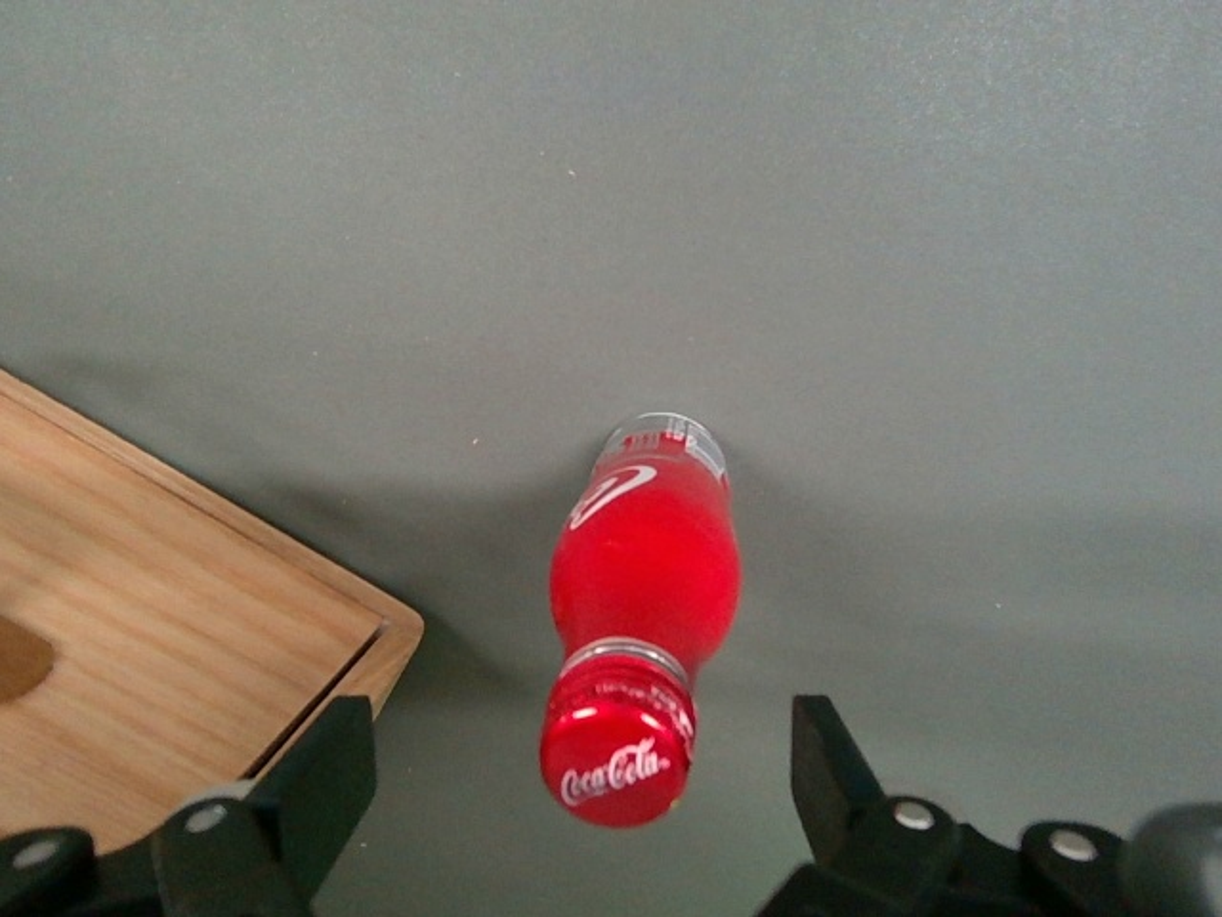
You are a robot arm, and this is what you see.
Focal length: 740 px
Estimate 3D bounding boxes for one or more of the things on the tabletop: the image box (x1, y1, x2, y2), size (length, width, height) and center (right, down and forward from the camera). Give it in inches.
- red coca-cola bottle: [540, 413, 741, 827], [1.8, 1.4, 7.3], [0.5, 0.8, 8.4] in

